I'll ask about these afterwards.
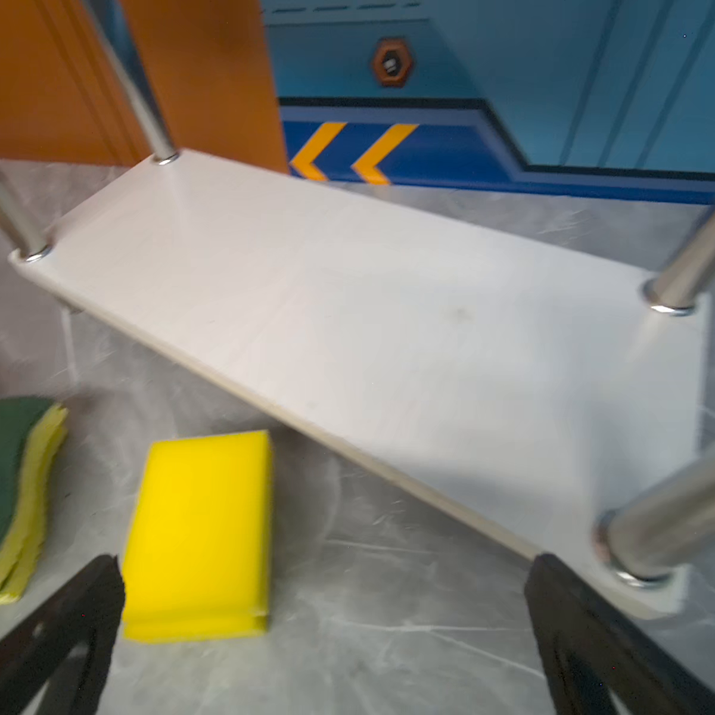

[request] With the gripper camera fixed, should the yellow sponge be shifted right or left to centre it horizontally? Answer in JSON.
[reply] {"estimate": "right"}
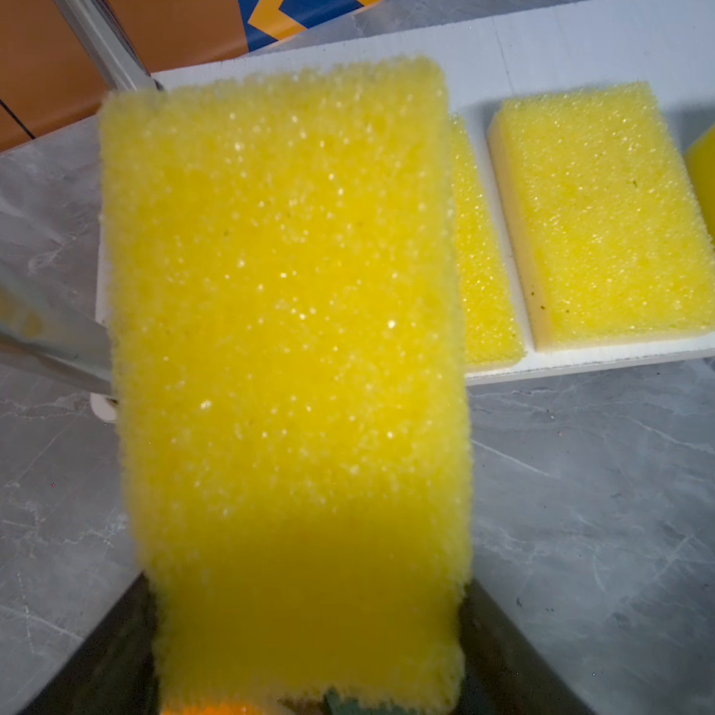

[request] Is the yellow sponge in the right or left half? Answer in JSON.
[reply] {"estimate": "right"}
